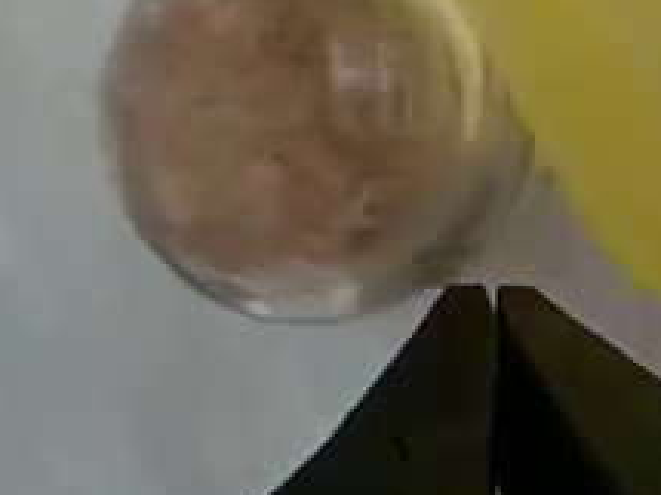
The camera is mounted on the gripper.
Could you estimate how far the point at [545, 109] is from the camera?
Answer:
0.134 metres.
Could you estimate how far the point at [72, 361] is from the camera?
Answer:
0.163 metres.
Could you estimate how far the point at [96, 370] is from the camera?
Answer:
0.161 metres.
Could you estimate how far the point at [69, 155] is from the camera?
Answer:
0.159 metres.
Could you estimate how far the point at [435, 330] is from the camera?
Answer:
0.093 metres.
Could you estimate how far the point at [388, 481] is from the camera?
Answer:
0.066 metres.
